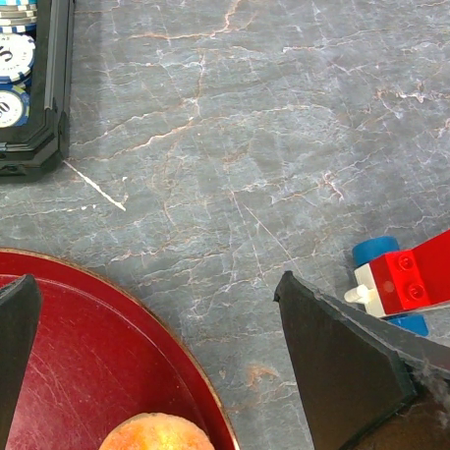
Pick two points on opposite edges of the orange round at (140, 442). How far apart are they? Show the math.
Physical span ≈ 5.4 cm
Opposite edges: (102, 442), (210, 442)
Span in pixels = 210 − 102 = 108 px
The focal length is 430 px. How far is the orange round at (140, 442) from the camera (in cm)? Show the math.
Depth = focal length × physical span / span in pixels = 430 × 5.4 / 108 = 21.5 cm
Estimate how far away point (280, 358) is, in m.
0.26
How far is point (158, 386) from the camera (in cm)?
24.6
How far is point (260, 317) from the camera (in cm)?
26.5
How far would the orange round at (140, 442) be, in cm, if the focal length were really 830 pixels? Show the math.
Depth = focal length × physical span / span in pixels = 830 × 5.4 / 108 = 41.5 cm
